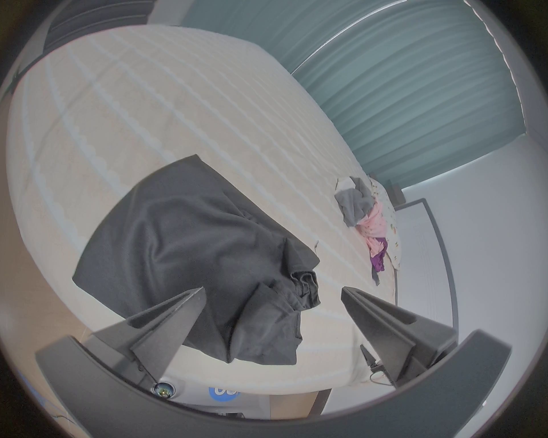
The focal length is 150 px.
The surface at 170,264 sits 12.5 cm from the camera.
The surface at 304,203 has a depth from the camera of 34.4 cm.
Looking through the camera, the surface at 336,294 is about 33.1 cm away.
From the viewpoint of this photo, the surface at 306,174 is 39.5 cm away.
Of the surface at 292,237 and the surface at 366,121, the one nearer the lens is the surface at 292,237.
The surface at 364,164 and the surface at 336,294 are 163.3 cm apart.
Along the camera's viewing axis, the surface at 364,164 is 146.0 cm out.
